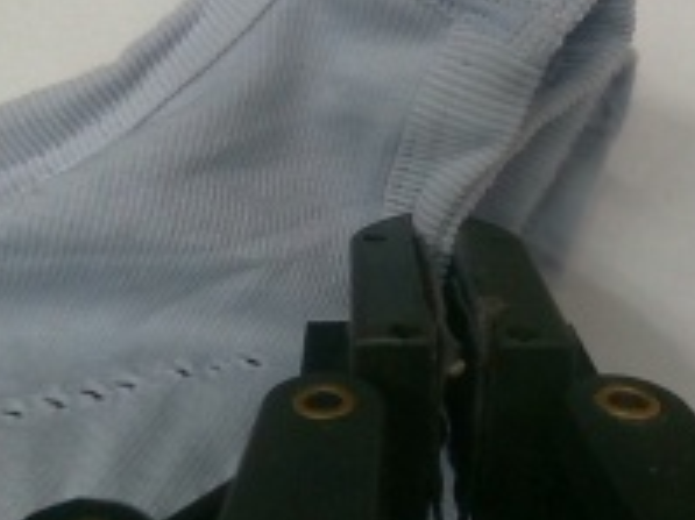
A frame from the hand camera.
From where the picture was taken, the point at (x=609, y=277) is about 5 inches away.
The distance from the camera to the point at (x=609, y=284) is 5 inches.
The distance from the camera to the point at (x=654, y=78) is 6 inches.
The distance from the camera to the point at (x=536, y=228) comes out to 5 inches.
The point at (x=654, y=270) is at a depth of 5 inches.
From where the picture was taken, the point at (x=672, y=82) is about 6 inches away.
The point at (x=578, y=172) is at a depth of 5 inches.
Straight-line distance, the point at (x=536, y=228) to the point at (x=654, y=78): 2 inches.
